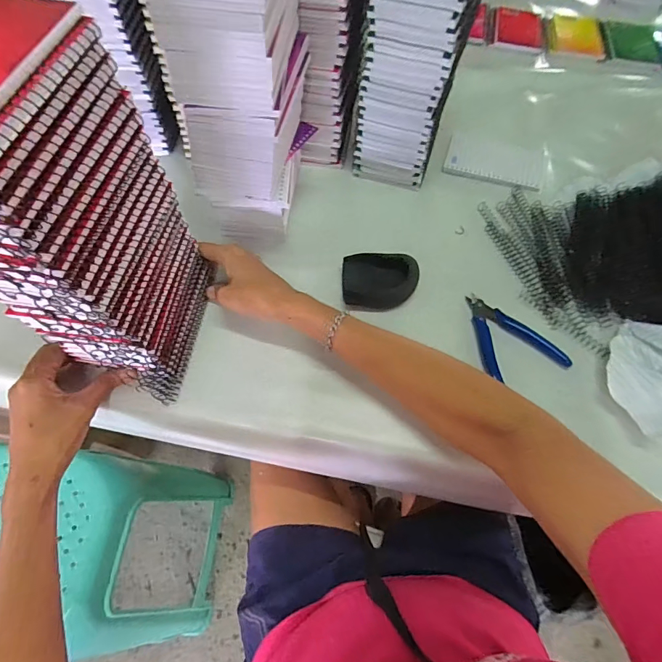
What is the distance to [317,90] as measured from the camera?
1.559ft

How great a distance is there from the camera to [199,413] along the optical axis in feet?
1.394

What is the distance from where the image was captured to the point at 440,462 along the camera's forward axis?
14.70 inches

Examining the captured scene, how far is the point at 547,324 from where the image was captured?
451 millimetres

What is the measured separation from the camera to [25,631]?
289 millimetres

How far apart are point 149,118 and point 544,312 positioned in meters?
0.537

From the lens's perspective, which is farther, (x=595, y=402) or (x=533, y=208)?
(x=533, y=208)

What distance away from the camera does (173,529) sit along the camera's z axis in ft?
3.482

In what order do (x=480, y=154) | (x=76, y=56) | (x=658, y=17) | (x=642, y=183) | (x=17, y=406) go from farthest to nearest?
(x=658, y=17) → (x=480, y=154) → (x=642, y=183) → (x=17, y=406) → (x=76, y=56)

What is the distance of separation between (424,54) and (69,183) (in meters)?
0.363

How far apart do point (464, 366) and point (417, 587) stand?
0.256 meters

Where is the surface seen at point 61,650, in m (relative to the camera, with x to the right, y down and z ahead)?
(-0.203, 0.240, 0.305)

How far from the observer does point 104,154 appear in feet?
0.840

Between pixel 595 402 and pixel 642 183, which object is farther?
pixel 642 183

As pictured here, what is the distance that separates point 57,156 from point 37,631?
32.8 cm

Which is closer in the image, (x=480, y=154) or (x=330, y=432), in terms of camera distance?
(x=330, y=432)

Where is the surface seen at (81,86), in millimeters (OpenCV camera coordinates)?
(-142, -139, 230)

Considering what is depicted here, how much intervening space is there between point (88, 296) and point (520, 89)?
716 millimetres

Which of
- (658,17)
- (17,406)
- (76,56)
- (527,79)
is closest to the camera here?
(76,56)

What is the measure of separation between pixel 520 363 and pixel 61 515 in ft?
2.116

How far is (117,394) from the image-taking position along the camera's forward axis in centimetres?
41.2

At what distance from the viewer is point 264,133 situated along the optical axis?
350 millimetres

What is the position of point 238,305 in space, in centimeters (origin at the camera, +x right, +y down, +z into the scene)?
(-9.0, -2.5, 39.5)
